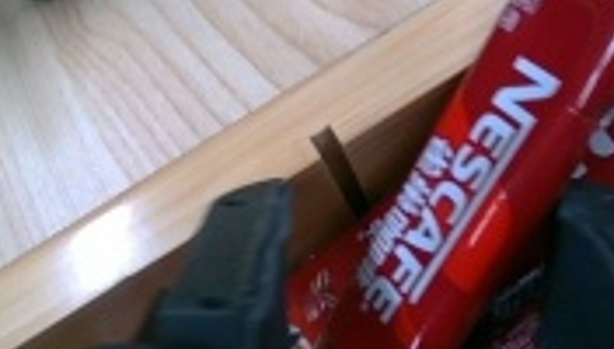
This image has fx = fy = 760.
Input: Between the surface at [357, 207] and the surface at [116, 43], what's the distance, in cm? Answer in JSON.
Output: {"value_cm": 11.7}
Input: Which is closer to the camera if you compare the surface at [605, 312] and the surface at [116, 43]? Answer in JSON.
Output: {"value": "surface at [605, 312]"}
Input: Distance of the surface at [357, 207] from the lens, in cm? Answer in JSON.
Output: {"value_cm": 11.7}
Input: Quick one: the surface at [120, 183] or the surface at [525, 78], which is farther out from the camera? Answer in JSON.
Output: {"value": "surface at [120, 183]"}
Input: What's the camera depth reading for the surface at [413, 305], in cm? Answer in JSON.
Output: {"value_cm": 9.9}
Input: What's the distance from my viewpoint to the surface at [469, 134], in cm? Answer in JSON.
Output: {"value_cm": 8.5}
Input: Measure the straight-line distance from the surface at [525, 78] to the surface at [413, 305]. Use cm. Answer in JSON.
Output: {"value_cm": 3.3}
